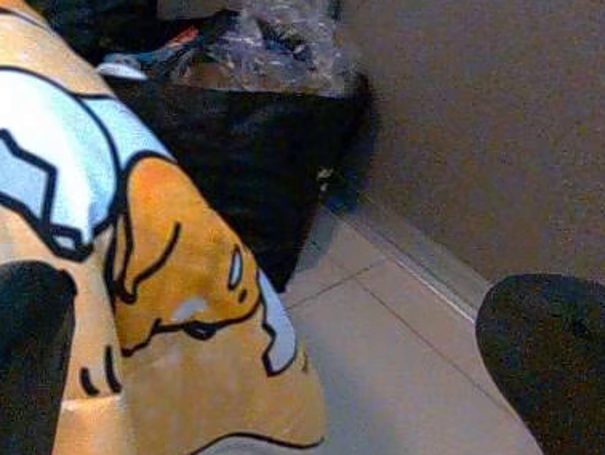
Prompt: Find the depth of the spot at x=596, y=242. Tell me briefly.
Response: Roughly 92.3 cm.

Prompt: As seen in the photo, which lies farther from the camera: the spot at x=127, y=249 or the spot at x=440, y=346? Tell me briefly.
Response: The spot at x=440, y=346 is the farther one.

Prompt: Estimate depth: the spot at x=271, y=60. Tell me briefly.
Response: Close to 102.5 cm.

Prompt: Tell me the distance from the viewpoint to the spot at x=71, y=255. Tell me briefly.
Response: The spot at x=71, y=255 sits about 31.3 cm away.

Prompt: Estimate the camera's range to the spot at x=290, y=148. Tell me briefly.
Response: Estimated at 101.1 cm.

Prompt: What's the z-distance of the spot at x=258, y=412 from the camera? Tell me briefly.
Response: It's 49.3 cm away.

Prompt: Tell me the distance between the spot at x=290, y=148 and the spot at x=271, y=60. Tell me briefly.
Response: They're about 14.4 cm apart.

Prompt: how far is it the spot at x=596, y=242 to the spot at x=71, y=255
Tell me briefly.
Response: 79.5 cm or so.

